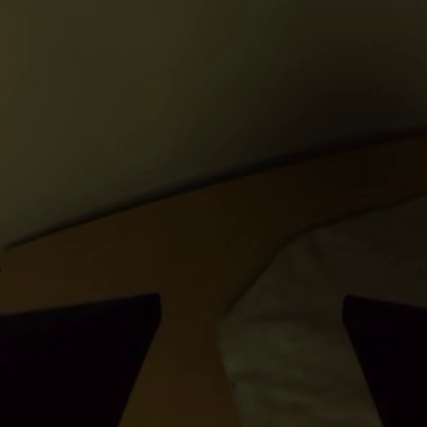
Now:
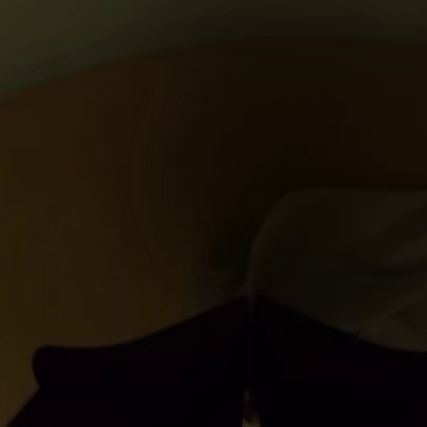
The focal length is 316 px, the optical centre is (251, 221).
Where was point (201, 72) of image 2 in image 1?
[280, 202]
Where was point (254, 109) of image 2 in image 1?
[338, 254]
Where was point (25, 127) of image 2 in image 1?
[99, 263]
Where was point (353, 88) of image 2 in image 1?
out of view
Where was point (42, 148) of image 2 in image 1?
[120, 294]
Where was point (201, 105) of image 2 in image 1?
[283, 251]
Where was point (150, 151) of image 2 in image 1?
[234, 311]
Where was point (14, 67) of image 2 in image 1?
[76, 194]
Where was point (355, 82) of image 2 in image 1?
out of view
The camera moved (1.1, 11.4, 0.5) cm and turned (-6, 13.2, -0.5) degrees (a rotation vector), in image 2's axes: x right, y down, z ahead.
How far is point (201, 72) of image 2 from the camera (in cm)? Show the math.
In image 1: (280, 202)
Lens distortion: too large to triangulate
Depth by eye ~ 32.6 cm
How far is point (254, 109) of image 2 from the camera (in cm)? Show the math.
In image 1: (338, 254)
Lens distortion: too large to triangulate
Depth by eye ~ 30.6 cm
